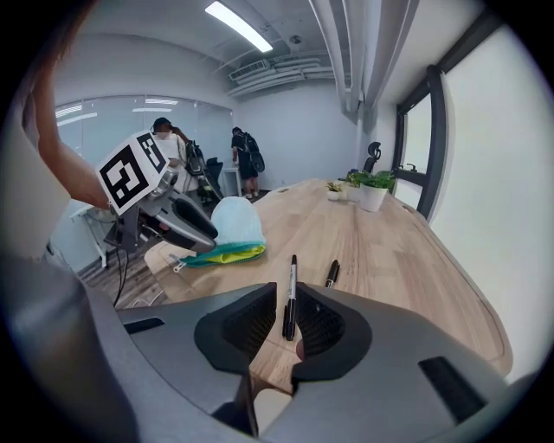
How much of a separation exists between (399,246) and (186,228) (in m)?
0.433

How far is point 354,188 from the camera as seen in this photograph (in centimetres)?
53.6

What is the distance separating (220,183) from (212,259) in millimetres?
3420

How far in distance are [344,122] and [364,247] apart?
300.6 cm

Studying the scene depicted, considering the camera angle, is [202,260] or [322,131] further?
[322,131]

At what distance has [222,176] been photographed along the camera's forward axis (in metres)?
3.115

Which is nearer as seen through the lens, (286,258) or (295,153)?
(286,258)

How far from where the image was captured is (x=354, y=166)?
83.65 inches

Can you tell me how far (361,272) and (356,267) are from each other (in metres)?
0.012

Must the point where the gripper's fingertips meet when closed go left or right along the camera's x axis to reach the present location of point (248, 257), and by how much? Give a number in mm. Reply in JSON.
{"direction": "left", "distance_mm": 54}

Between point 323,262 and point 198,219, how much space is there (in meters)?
0.236

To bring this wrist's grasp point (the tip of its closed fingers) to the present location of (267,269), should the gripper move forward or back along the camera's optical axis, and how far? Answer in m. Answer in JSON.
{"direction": "forward", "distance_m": 0.104}

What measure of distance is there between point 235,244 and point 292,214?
24.8 centimetres

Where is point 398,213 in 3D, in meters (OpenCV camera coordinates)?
(0.489, -0.028, 0.445)

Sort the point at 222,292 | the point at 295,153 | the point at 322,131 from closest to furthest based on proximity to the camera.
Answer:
1. the point at 222,292
2. the point at 322,131
3. the point at 295,153

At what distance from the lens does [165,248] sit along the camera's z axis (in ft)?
0.817

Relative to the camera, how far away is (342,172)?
2.576m

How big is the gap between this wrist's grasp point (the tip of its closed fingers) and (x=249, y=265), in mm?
127

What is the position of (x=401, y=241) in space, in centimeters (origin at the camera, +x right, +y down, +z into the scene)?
(30.8, 5.7, 26.9)

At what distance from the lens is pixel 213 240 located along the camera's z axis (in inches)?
7.68

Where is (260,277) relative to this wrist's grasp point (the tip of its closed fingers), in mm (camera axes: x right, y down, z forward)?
(-29, 38, 88)

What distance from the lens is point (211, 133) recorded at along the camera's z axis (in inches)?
102.61

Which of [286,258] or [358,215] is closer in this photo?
[286,258]

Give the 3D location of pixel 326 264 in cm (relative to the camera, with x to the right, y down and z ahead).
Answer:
(7.8, 7.9, 22.0)

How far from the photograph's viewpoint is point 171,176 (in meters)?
0.145

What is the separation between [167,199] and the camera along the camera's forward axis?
152 mm

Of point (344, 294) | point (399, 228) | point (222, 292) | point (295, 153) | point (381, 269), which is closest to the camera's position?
point (344, 294)
